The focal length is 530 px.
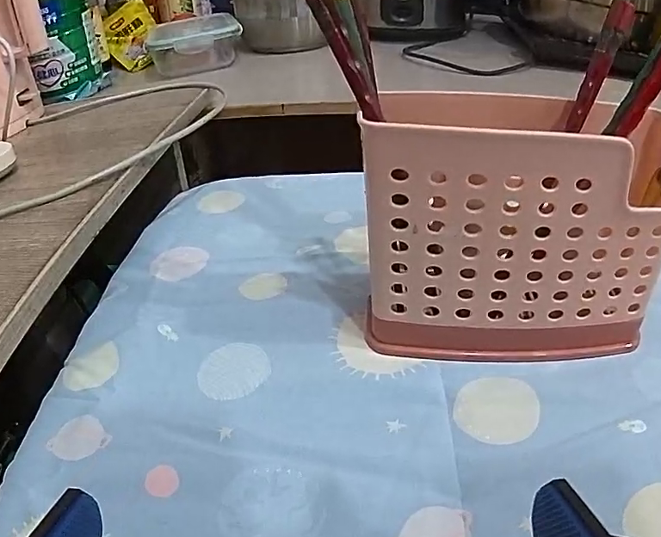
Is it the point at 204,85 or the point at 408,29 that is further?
the point at 408,29

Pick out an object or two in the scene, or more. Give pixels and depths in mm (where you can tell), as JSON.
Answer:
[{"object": "planet-print cloth", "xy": [311, 462], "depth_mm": 259}, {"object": "pink kettle", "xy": [1, 24]}, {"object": "pink perforated utensil holder", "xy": [509, 238], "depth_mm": 263}]

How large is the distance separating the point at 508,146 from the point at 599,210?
6.4 cm

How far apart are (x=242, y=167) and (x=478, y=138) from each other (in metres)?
0.587

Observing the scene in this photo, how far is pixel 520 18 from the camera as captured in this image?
811mm

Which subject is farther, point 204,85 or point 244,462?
point 204,85

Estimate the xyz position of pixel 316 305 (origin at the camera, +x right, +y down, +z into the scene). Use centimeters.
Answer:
(-1.0, 2.5, 36.0)

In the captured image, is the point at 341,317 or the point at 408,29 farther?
the point at 408,29

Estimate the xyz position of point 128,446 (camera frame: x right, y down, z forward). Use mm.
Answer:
(-114, 98, 271)

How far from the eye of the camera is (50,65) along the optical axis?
2.159ft

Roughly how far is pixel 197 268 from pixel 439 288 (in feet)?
0.654

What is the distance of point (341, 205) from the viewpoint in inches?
18.54

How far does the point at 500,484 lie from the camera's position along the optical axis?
0.783 feet

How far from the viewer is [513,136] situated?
0.753 ft

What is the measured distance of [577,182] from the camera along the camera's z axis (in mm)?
242

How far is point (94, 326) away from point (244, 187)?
217 millimetres

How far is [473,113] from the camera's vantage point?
0.948 feet

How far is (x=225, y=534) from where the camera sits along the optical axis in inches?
8.93
